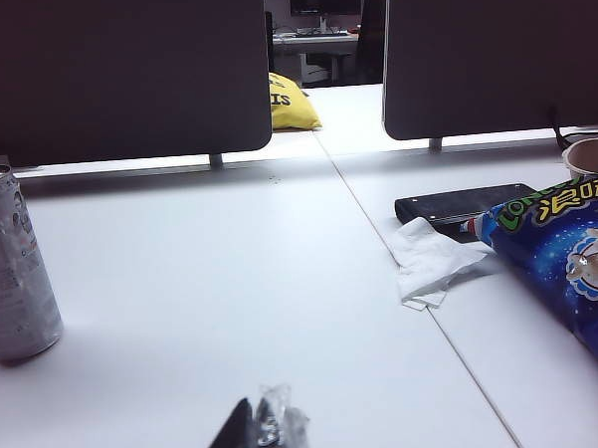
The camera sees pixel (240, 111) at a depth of 0.732m.
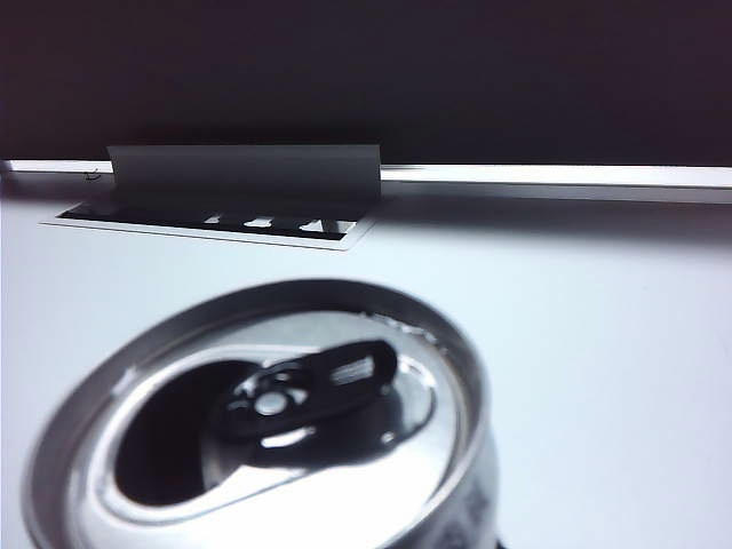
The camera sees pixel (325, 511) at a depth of 0.220m.
